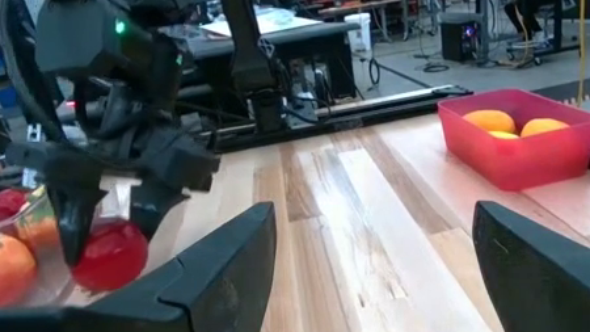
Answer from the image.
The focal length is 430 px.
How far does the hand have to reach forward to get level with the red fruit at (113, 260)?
approximately 8.4 in
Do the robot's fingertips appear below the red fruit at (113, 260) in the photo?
no
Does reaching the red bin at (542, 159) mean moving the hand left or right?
right
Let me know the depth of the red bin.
approximately 18.4 in
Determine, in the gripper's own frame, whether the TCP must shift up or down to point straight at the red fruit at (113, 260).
down
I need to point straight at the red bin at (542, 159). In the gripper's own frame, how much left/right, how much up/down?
8.4 in to the right and 4.5 in down
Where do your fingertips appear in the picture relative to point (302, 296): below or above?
above
